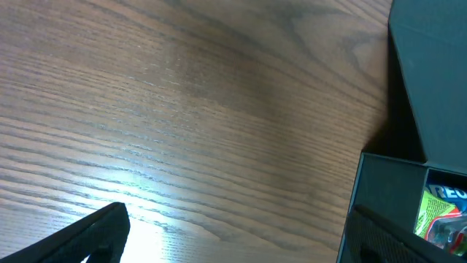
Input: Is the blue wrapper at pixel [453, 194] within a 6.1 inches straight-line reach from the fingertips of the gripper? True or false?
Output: false
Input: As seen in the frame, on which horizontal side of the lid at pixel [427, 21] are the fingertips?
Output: left
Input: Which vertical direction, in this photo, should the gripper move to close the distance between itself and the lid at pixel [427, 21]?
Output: up
